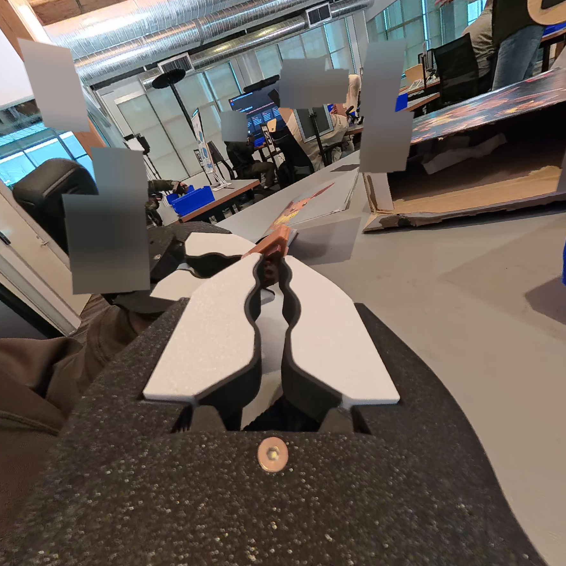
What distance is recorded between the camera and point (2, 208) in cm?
282.2

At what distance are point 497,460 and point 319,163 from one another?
2.492m

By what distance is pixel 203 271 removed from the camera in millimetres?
219

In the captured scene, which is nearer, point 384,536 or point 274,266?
point 384,536

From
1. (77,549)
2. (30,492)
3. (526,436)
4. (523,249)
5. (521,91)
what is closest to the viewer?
(77,549)

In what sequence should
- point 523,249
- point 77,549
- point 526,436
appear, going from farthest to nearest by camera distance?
point 523,249 > point 526,436 > point 77,549

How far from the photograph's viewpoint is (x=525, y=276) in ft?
0.704

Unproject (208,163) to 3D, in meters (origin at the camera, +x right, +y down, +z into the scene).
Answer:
(-0.635, -1.020, 2.133)

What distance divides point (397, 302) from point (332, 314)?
0.568ft

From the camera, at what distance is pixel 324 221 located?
1.535 ft

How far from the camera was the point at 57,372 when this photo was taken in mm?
314

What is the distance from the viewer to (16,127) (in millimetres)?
3829

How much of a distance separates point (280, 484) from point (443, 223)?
0.353 meters

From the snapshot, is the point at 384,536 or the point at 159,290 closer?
the point at 384,536

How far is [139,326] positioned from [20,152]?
20.262 feet

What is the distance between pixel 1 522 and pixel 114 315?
155mm

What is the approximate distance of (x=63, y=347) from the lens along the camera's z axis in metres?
0.360

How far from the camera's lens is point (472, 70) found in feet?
9.520

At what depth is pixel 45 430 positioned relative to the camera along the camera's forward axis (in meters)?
0.235

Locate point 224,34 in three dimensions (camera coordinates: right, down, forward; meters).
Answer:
(-1.061, -4.450, 4.425)

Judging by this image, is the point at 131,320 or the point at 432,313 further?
the point at 131,320

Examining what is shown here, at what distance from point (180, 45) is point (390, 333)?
6006 millimetres

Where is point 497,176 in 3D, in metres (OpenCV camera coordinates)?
(0.292, -0.145, 0.358)
